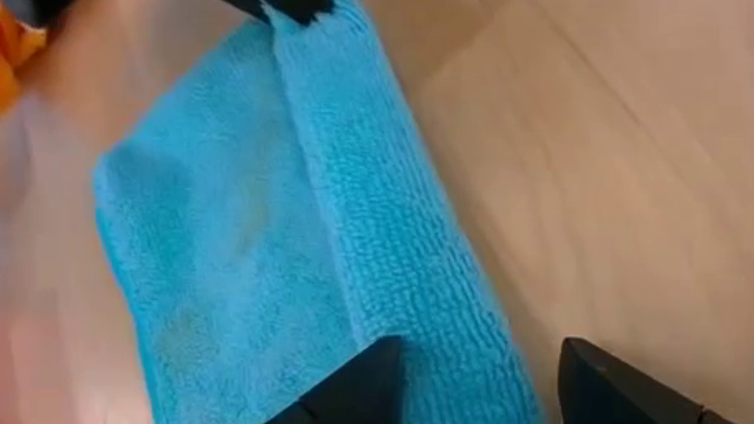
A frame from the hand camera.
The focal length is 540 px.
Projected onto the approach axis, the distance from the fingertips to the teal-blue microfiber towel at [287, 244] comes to 2.4 inches.
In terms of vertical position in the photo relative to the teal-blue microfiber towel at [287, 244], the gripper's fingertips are further down.
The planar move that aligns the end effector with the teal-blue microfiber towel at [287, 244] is 2.2 inches left and 0.3 inches up.
